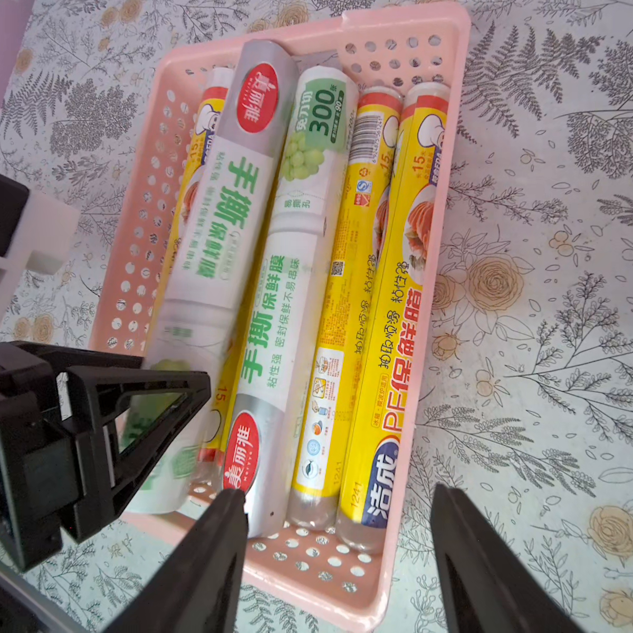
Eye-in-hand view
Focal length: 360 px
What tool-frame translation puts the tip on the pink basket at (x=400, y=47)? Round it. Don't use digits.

Four centimetres to the right, thirteen centimetres up, twenty-four centimetres forward

